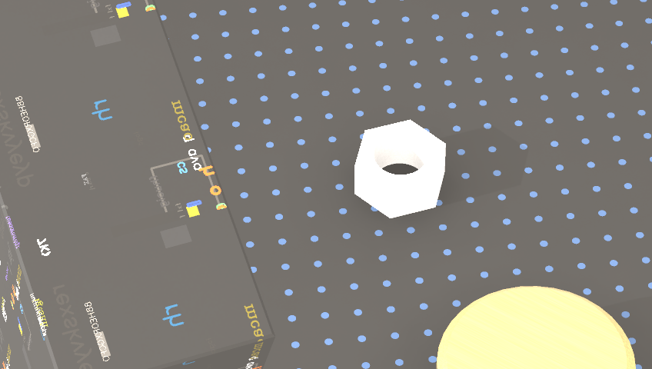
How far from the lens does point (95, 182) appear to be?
0.69 meters

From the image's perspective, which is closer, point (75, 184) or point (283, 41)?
point (75, 184)

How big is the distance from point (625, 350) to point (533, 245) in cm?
9.9

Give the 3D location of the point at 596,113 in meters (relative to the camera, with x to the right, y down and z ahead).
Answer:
(0.129, -0.034, 1.260)

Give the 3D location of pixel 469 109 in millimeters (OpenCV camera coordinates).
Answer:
(69, -36, 1263)

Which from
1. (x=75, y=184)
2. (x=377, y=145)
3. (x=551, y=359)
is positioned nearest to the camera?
(x=75, y=184)

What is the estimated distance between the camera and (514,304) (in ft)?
3.75

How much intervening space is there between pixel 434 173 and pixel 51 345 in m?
0.55

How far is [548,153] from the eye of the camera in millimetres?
1244

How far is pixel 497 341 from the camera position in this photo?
3.702 ft

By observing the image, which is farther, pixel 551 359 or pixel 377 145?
pixel 377 145

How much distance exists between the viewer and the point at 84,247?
0.69 m

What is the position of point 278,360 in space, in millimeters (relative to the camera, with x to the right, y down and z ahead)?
(-21, 78, 1166)

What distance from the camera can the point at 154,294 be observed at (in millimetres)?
685

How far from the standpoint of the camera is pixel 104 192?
0.69 metres

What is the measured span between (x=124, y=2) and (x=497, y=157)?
54.3 centimetres

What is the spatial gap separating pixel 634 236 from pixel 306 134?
0.539 ft

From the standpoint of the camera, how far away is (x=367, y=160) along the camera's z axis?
3.986 feet

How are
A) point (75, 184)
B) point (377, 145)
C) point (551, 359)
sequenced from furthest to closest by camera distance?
point (377, 145)
point (551, 359)
point (75, 184)

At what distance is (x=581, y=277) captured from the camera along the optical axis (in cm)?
119.5

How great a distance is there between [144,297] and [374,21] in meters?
0.63

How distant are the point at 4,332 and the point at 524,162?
53.4 centimetres

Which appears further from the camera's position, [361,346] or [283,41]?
[283,41]
